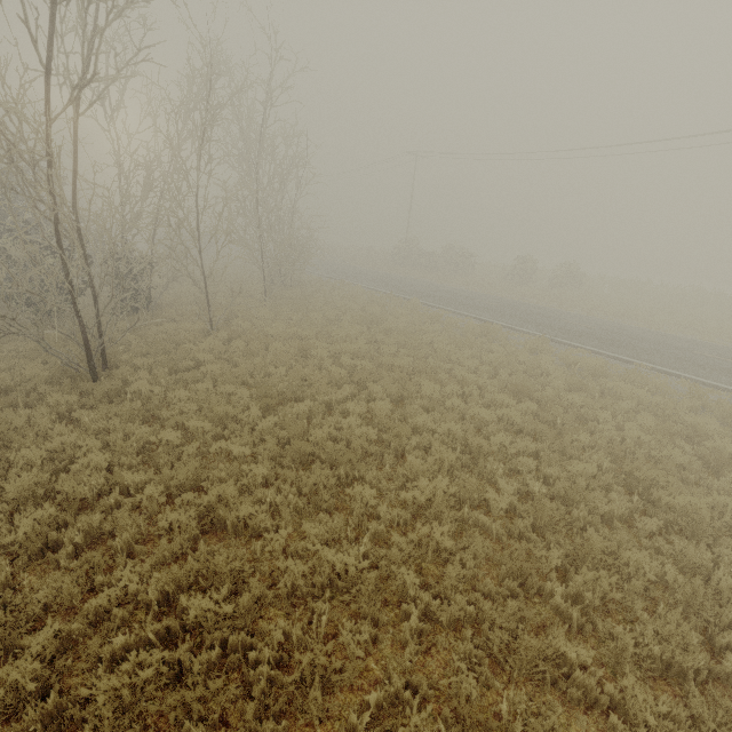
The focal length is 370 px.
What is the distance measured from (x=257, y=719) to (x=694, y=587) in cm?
580

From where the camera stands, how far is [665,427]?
29.5ft

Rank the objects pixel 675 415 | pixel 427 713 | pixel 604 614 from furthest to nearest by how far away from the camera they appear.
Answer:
pixel 675 415
pixel 604 614
pixel 427 713

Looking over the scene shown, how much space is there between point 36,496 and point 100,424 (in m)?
2.30

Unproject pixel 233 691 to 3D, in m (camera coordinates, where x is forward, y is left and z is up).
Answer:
(3.69, 1.33, -3.28)

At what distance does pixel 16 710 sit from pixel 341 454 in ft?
17.2

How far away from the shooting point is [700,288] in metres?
29.1

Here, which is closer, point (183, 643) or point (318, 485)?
point (183, 643)

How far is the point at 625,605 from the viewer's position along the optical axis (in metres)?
5.00

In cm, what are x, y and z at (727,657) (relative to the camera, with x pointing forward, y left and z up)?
(439, -435, -350)

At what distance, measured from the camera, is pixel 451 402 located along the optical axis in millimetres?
9844

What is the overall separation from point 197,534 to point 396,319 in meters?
14.3

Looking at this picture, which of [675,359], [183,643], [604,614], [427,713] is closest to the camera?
[427,713]

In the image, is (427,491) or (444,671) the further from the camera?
(427,491)

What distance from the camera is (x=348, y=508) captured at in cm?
668

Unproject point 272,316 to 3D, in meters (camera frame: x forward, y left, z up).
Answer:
(18.02, 4.59, 2.45)

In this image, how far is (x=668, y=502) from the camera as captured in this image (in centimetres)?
731

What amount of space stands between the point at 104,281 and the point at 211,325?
504 cm

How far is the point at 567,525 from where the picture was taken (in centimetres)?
650

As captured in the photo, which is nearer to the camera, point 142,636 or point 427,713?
point 427,713

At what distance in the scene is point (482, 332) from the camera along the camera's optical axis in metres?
17.2

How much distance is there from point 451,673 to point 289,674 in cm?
186

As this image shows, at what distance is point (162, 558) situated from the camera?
5395 mm
